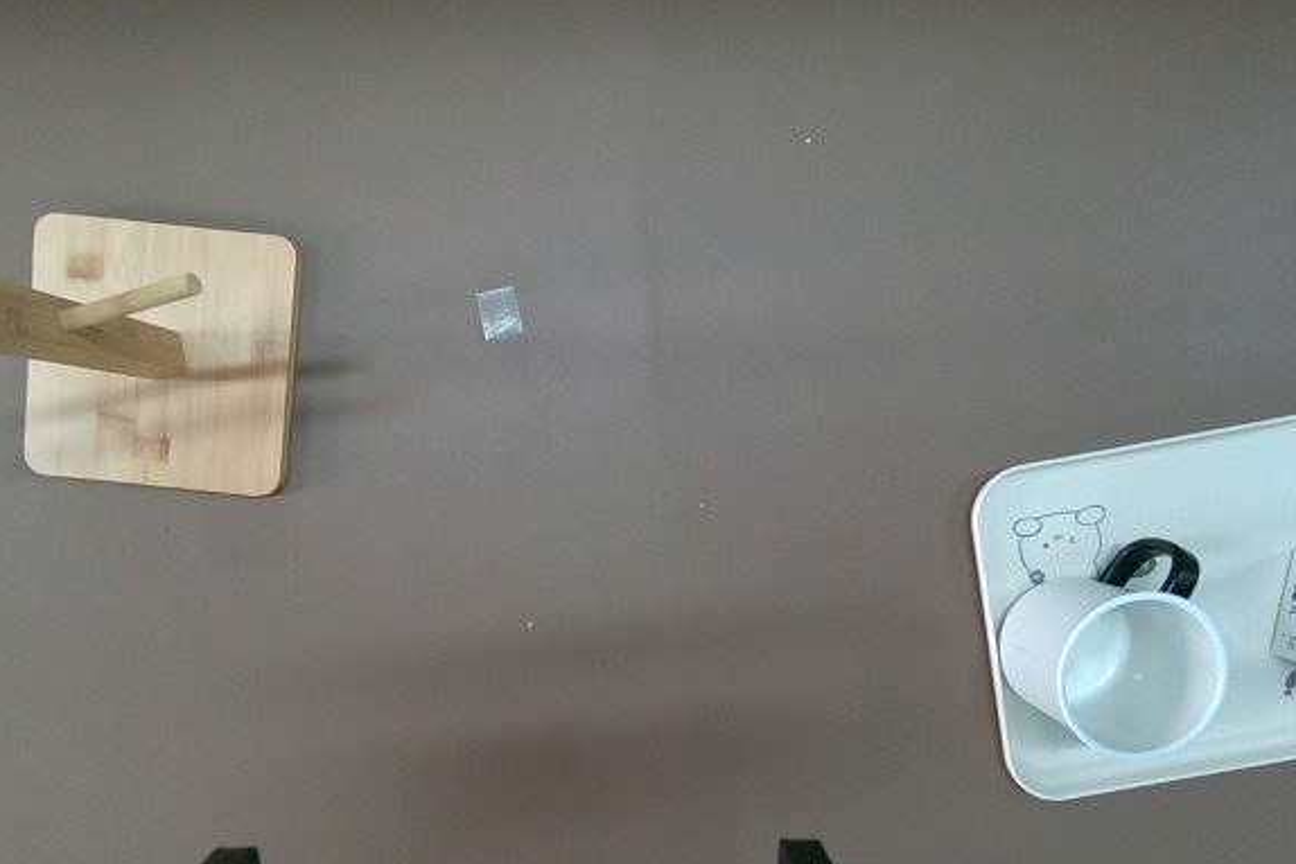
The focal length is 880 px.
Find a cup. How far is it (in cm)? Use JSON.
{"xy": [1123, 664], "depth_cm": 55.3}
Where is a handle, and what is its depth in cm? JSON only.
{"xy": [1127, 562], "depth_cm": 53.2}
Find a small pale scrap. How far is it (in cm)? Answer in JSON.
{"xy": [500, 314], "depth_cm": 54.0}
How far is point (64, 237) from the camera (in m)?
0.528
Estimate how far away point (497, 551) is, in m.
0.552
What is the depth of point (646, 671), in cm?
55.9
